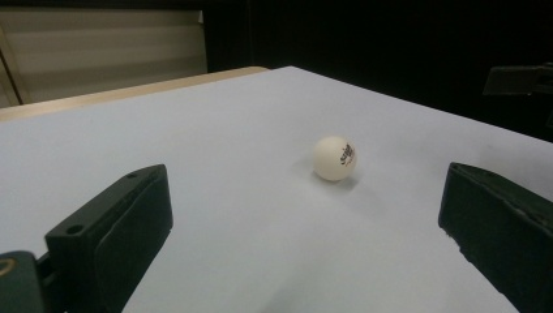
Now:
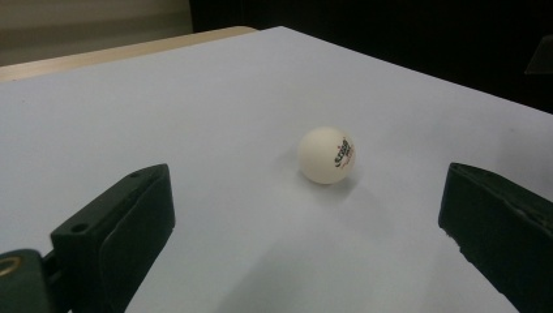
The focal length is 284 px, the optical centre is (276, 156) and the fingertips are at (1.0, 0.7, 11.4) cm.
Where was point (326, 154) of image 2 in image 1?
[333, 154]
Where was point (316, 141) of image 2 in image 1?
[325, 145]
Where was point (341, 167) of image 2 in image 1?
[345, 165]
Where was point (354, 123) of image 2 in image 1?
[356, 139]
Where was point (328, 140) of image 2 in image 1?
[334, 143]
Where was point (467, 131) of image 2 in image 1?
[452, 146]
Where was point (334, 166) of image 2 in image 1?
[340, 163]
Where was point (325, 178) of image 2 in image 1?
[333, 174]
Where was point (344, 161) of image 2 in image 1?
[348, 160]
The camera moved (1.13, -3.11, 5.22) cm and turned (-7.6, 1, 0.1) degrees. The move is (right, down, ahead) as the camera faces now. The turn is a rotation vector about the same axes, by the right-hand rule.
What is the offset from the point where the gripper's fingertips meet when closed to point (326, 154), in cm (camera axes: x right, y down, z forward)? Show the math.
In image 1: (333, 154)
Lens distortion: small
With the camera's turn undone = (333, 154) rotated by (7.6, -1, -0.1) degrees = (328, 116)
Shift in y = 116 − 154 = -38 px
Pixels from centre = 116 − 156 = -40 px
Depth = (focal length × move down − pixels from centre × move ahead) ÷ shift = (284 × (-3.11) − (-40) × 5.22) ÷ (-38) = (-883.24 − (-208.8)) ÷ (-38) = -674.44 ÷ (-38) = 17.7 cm
Right of the camera = (x − centre x) × depth ÷ focal length = (326 − 276) × 17.7 ÷ 284 = 3.1 cm
Down from the camera = (y − centre y) × depth ÷ focal length = (154 − 156) × 17.7 ÷ 284 = -0.1 cm
From the fingertips = (right, down, depth) − fingertips = (3.1, -0.1, 17.7) − (1.0, 0.7, 11.4) = (2.1, -0.8, 6.3) cm
Between the fingers? no
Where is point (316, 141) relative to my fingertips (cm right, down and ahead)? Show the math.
In image 1: (325, 145)
Lens distortion: small
With the camera's turn undone = (325, 145) rotated by (7.6, -1, -0.1) degrees = (321, 107)
Shift in y = 107 − 141 = -34 px
Pixels from centre = 107 − 156 = -49 px
Depth = (focal length × move down − pixels from centre × move ahead) ÷ shift = (284 × (-3.11) − (-49) × 5.22) ÷ (-34) = (-883.24 − (-255.78)) ÷ (-34) = -627.46 ÷ (-34) = 18.5 cm
Right of the camera = (x − centre x) × depth ÷ focal length = (316 − 276) × 18.5 ÷ 284 = 2.6 cm
Down from the camera = (y − centre y) × depth ÷ focal length = (141 − 156) × 18.5 ÷ 284 = -1.0 cm
From the fingertips = (right, down, depth) − fingertips = (2.6, -1.0, 18.5) − (1.0, 0.7, 11.4) = (1.6, -1.7, 7.1) cm
Between the fingers? no
